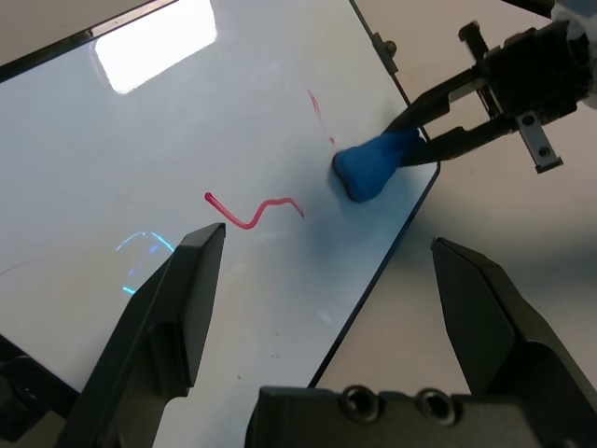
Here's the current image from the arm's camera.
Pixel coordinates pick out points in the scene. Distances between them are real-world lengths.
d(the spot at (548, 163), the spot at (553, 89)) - 4.1 cm
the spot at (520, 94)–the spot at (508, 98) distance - 0.6 cm
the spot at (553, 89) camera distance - 20.4 cm
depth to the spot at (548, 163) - 20.9 cm
